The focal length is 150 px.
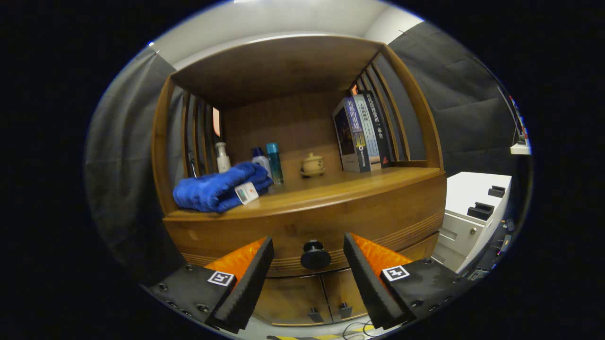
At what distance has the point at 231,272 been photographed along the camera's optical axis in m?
0.07

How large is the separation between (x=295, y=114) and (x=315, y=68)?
9.37 inches

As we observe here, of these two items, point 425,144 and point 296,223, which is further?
point 425,144

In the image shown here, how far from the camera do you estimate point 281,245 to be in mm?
212

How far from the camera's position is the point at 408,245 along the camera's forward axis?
8.45 inches

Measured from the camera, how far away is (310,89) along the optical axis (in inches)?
20.89

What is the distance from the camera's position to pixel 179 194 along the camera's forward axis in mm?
224

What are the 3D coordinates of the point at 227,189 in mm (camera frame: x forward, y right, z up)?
(226, -126, -24)

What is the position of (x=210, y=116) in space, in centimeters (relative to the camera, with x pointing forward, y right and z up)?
(44.6, -34.9, 25.0)

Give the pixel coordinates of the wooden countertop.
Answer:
(331, 189)

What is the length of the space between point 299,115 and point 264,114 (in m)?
0.14

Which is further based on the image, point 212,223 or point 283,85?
point 283,85

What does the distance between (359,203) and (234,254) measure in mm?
179

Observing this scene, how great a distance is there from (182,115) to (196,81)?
12.8 cm

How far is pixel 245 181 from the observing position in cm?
28.2

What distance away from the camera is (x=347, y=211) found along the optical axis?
213mm

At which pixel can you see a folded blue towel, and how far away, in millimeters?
(218, 188), 207 millimeters

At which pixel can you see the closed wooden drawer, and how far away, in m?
(307,222), 0.212 m

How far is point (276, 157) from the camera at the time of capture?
0.51 meters

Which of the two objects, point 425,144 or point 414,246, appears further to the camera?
point 425,144
